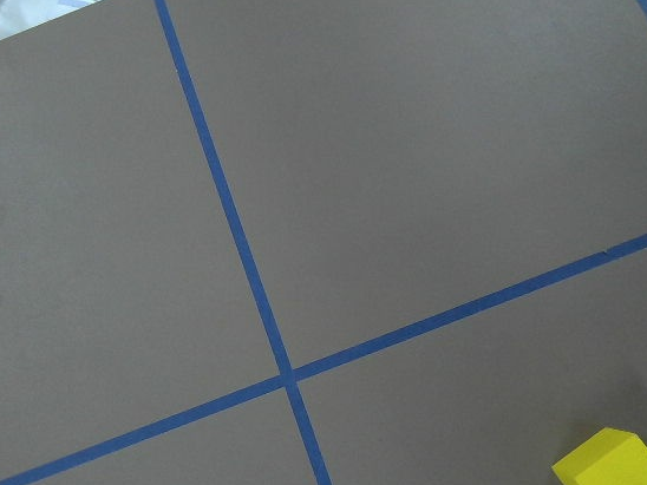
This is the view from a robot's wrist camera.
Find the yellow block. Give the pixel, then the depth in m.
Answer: (619, 482), 0.347 meters
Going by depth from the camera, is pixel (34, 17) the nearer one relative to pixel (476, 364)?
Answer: no
